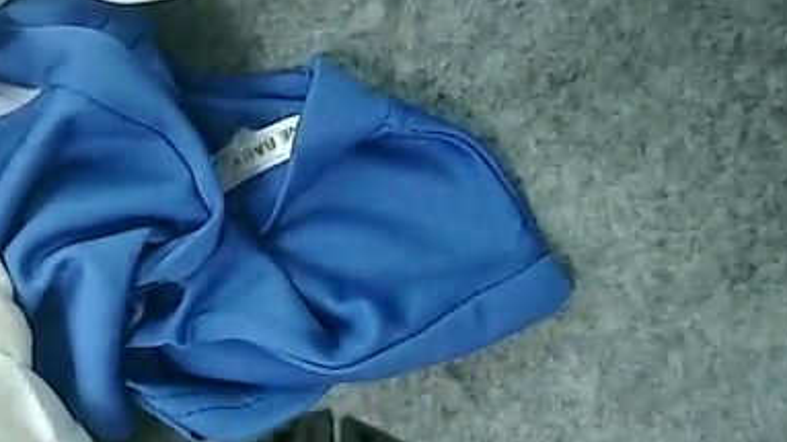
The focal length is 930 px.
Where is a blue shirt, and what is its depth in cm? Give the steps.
Position in the image: (381, 253)
Edge pixels: (124, 435), (224, 79)
Span in pixels = sqrt((224 - 124)**2 + (435 - 79)**2) = 370 px
Actual span ~ 9.3 cm
Depth = focal length * actual span / span in pixels = 930 * 9.3 / 370 = 23.4 cm
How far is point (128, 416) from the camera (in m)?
0.232
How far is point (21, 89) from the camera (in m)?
0.200
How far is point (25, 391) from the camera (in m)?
0.214
